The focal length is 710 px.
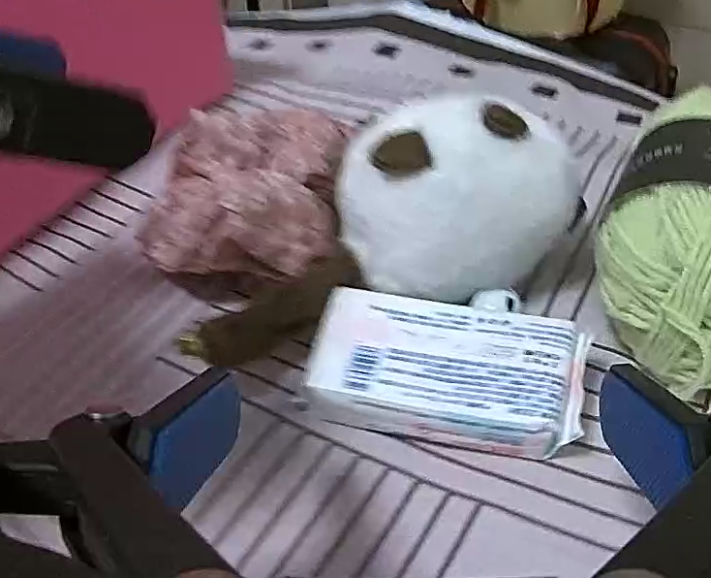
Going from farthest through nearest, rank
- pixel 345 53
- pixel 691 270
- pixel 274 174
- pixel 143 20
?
1. pixel 345 53
2. pixel 143 20
3. pixel 274 174
4. pixel 691 270

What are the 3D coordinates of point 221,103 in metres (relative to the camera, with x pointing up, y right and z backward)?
(0.103, -0.077, -0.393)

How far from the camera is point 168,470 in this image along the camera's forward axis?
0.107 m

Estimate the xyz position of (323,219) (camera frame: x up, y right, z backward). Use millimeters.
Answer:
(25, -12, -258)

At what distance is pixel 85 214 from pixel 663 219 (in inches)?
9.94

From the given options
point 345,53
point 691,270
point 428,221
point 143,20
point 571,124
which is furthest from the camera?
point 345,53

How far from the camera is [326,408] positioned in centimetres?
22.1

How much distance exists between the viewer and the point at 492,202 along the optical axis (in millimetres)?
221

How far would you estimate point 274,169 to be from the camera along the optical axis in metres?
0.266

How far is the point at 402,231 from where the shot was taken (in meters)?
0.229

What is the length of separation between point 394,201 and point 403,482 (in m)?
0.087

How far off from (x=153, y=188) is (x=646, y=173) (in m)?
0.225

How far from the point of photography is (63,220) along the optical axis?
32.3cm

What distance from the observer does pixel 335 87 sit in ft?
1.326

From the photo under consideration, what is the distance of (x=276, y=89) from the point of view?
1.325ft

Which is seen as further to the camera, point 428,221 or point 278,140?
point 278,140

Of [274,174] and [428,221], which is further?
[274,174]

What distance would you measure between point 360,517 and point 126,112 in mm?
126

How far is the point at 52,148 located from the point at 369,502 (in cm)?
13.0

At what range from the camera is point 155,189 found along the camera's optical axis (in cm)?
33.6

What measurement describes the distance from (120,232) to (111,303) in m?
0.049

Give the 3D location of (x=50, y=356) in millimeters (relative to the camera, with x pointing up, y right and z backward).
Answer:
(-27, -115, -255)

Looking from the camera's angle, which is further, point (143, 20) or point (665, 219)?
point (143, 20)
